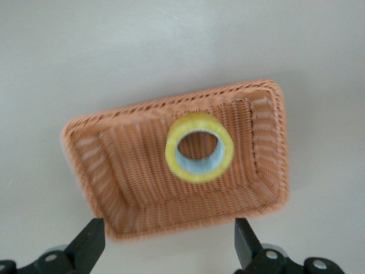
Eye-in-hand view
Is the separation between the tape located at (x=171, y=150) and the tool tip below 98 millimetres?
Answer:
nope
